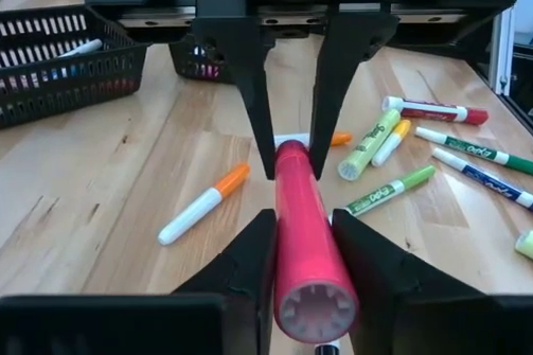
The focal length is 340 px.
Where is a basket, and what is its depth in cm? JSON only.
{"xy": [12, 85], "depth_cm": 24.8}
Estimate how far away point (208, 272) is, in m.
0.066
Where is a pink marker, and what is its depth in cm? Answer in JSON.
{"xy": [416, 109], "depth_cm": 36.8}
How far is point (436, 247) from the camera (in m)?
0.243
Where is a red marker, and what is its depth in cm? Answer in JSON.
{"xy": [316, 297], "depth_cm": 7.2}
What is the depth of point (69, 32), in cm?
34.2
